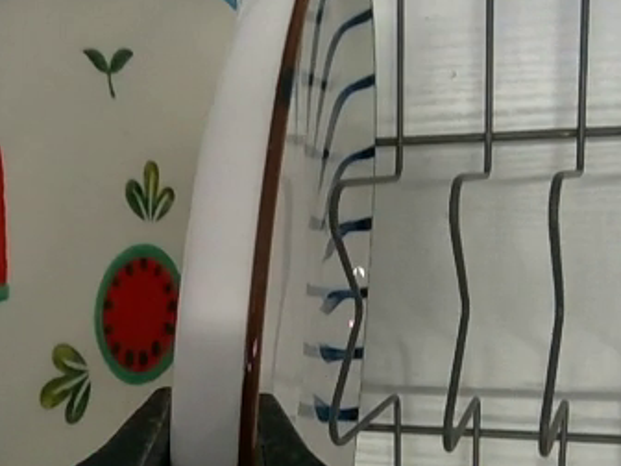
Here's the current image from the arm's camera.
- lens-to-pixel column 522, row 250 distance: 28.6 cm
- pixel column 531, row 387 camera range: 28.8 cm
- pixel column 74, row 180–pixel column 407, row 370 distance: 18.5 cm
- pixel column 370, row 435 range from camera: 30.0 cm
